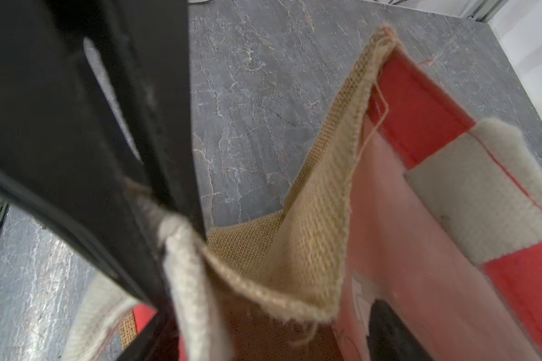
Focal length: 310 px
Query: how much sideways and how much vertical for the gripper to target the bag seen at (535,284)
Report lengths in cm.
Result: 8.4 cm right / 0.8 cm up.
